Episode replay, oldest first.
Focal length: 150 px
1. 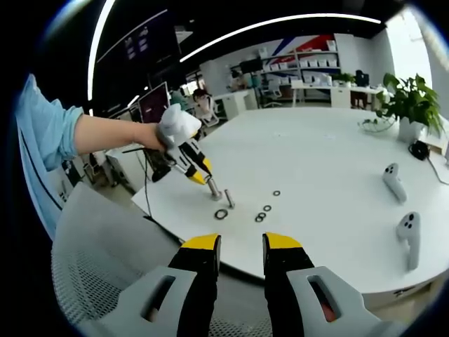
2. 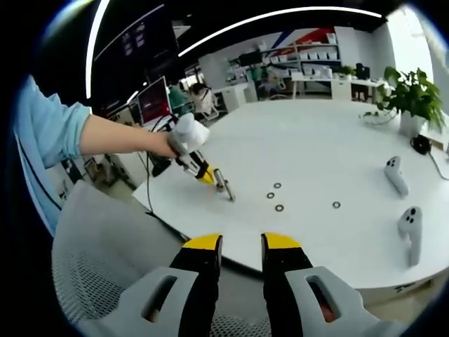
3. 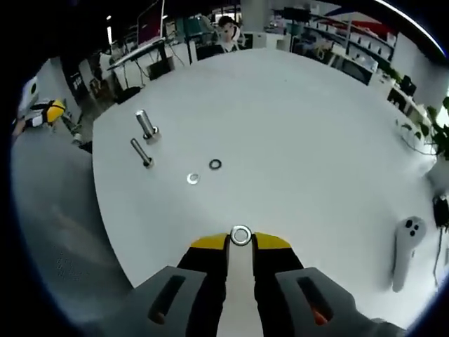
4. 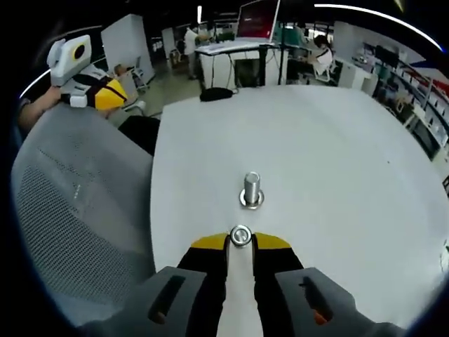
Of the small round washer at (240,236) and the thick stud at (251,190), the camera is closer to the small round washer.
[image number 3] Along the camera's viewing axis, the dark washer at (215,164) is 22 centimeters out.
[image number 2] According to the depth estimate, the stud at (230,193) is 37 centimeters from the camera.
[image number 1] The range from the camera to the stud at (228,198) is 37 centimeters.
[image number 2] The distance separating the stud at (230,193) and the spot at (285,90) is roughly 494 centimeters.
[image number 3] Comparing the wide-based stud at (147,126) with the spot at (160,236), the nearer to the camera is the spot at (160,236).
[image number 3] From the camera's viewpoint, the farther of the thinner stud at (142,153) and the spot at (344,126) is the spot at (344,126).
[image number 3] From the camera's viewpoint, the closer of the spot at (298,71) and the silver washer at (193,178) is the silver washer at (193,178).
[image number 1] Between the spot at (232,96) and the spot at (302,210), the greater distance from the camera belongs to the spot at (232,96).
